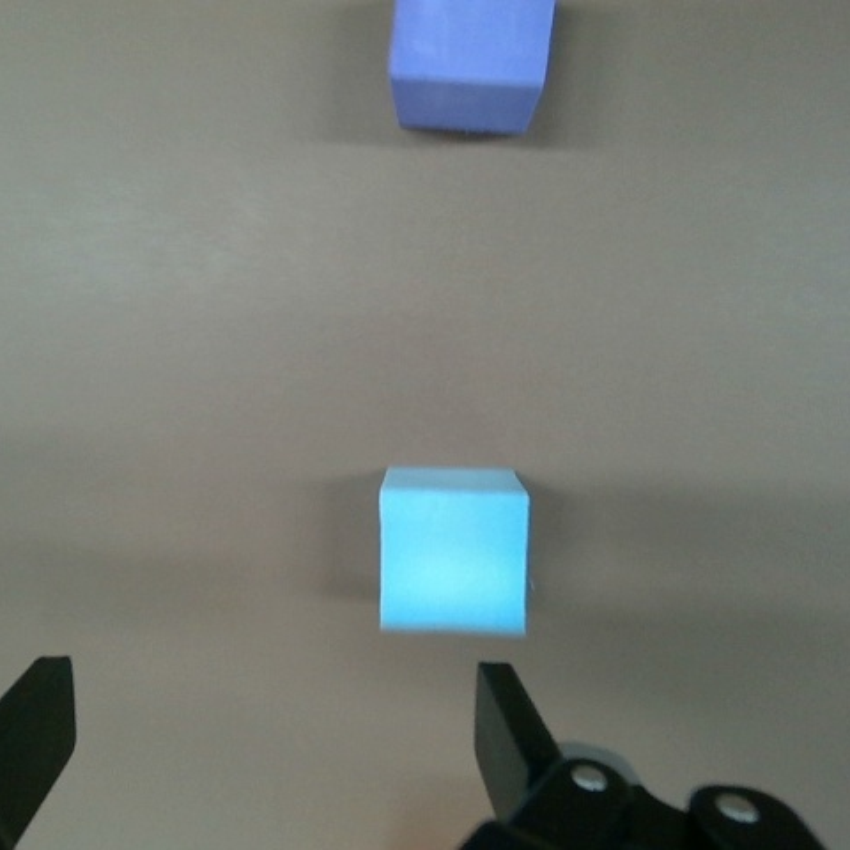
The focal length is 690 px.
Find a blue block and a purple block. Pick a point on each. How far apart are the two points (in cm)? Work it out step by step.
Blue block: at (454, 549), depth: about 28.4 cm
Purple block: at (471, 62), depth: about 25.9 cm
Gap across the image: about 18.9 cm
Depth gap = 28.4 - 25.9 = 2.5 cm
Straight-line distance = sqrt(gap across the image^2 + depth gap^2) = sqrt(18.9^2 + 2.5^2) = 19.1 cm
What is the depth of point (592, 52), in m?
0.306
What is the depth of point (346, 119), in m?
0.325
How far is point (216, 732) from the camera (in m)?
0.374
